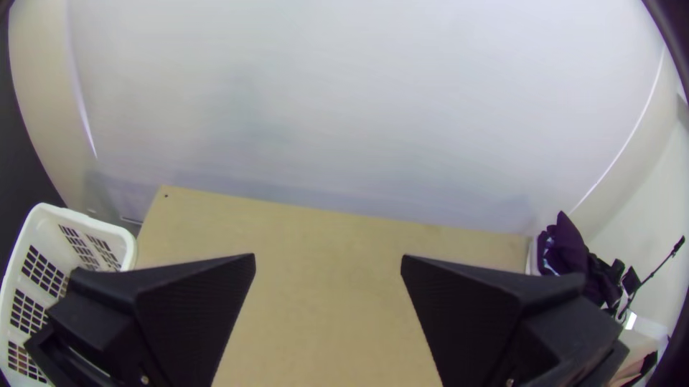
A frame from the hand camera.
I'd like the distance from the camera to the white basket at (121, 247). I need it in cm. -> Depth: 34.1 cm.
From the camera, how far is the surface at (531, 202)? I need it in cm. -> That's 65.5 cm.
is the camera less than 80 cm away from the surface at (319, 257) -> Yes
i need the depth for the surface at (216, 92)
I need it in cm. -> About 42.4 cm from the camera.
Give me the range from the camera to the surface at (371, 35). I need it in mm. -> About 351 mm.
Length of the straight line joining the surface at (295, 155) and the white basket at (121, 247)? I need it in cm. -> That's roughly 42.0 cm.
